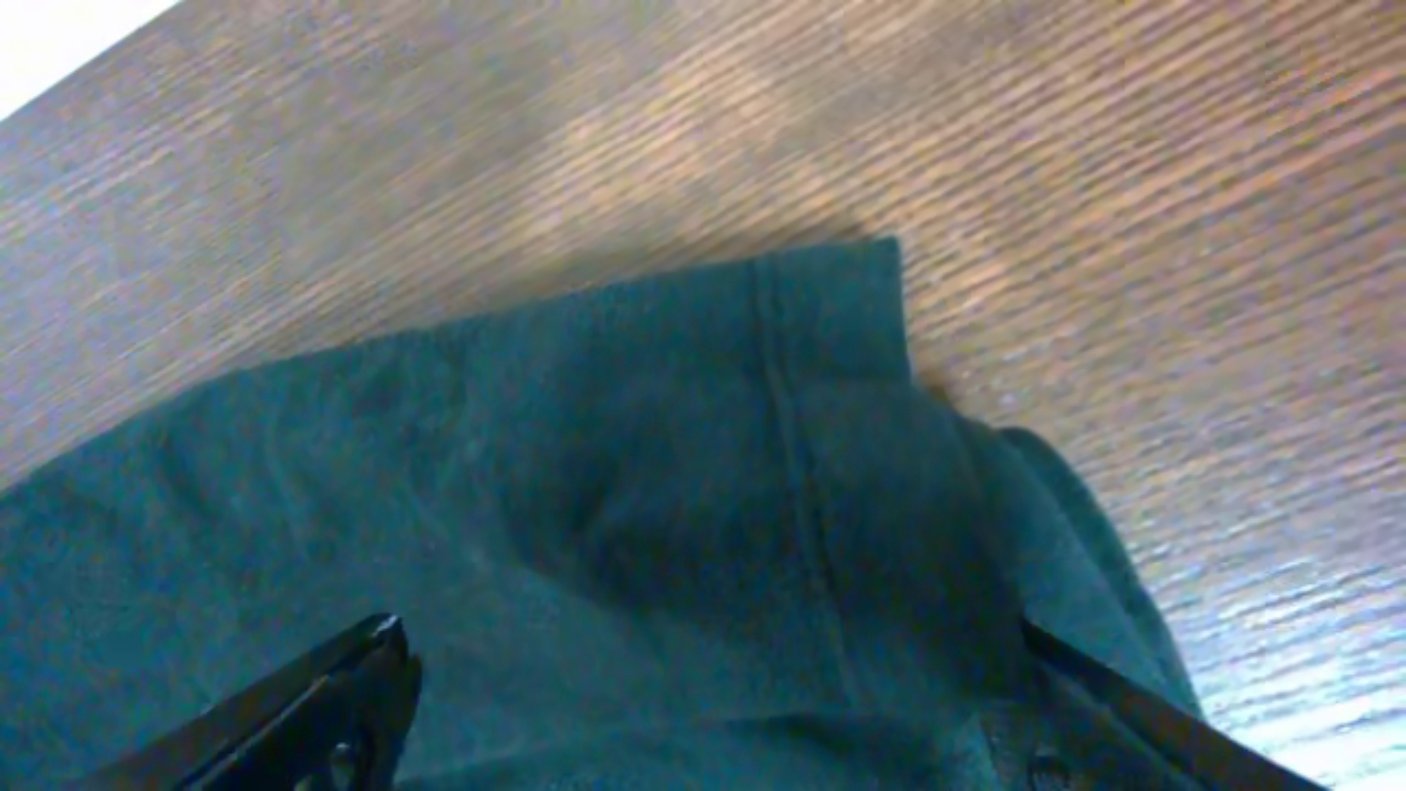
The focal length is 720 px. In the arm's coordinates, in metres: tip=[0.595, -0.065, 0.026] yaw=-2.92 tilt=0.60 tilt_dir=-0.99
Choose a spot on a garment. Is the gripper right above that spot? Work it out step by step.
Garment: pixel (710, 552)
Where the gripper would land: (719, 632)
Offset right in the image ≈ -0.001 m
Offset up in the image ≈ 0.012 m
Image right, in the arm's axes = (cos(yaw), sin(yaw)) = (cos(-2.92), sin(-2.92)) = (-0.976, -0.220)
Image up, in the arm's axes = (-sin(yaw), cos(yaw)) = (0.220, -0.976)
Move = offset right × image right + offset up × image up = -0.001 × (-0.976, -0.220) + 0.012 × (0.220, -0.976) = (0.004, -0.011) m
New position = tip + move = (0.595, -0.065) + (0.004, -0.011) = (0.599, -0.076) m
Distance to move = √(0.004² + (-0.011)²) = 0.012 m
Lined up (within 0.02 m)? 0.012 < 0.02, so yes
